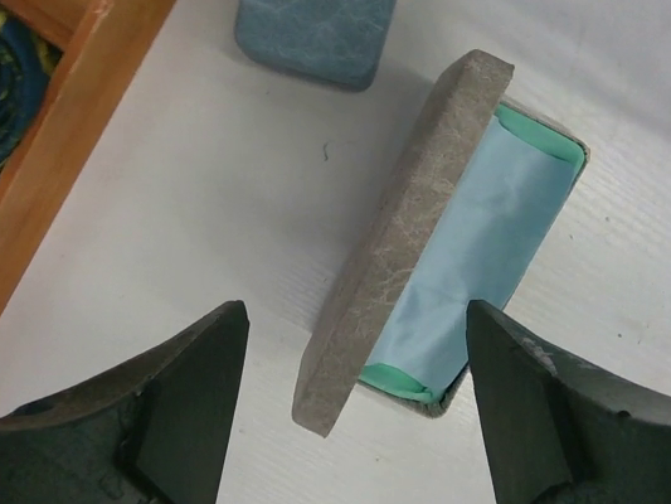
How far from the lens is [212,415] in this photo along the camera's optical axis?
0.371 feet

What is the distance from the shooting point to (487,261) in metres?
0.253

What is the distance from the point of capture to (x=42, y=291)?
0.927 feet

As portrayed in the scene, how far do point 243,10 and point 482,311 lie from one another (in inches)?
6.60

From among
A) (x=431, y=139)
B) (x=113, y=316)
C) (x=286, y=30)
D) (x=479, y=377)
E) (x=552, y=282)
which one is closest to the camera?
(x=479, y=377)

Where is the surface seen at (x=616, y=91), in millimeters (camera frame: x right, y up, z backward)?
(141, 81, -237)

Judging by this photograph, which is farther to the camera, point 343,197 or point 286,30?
point 343,197

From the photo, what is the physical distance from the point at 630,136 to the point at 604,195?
0.032 meters

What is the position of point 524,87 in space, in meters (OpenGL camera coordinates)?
(0.095, 0.083, -0.240)

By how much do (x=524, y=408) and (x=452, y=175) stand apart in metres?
0.097

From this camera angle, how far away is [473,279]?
0.842 feet

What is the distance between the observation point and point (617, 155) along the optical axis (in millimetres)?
243

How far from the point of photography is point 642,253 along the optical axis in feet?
0.825

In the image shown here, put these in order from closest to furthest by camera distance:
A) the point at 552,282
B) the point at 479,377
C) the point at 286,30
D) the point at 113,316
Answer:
the point at 479,377 < the point at 286,30 < the point at 552,282 < the point at 113,316

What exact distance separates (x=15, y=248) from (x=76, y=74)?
3.99 inches

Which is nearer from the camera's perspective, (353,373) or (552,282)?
(353,373)

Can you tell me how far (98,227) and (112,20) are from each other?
11.0 centimetres

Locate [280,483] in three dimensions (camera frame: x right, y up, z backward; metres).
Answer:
(-0.033, -0.137, -0.295)

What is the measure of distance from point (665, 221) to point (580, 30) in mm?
108

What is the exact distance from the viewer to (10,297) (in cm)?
28.5

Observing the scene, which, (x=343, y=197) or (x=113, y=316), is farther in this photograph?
(x=113, y=316)

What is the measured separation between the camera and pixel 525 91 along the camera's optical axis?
0.240 metres

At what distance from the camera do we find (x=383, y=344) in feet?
0.862
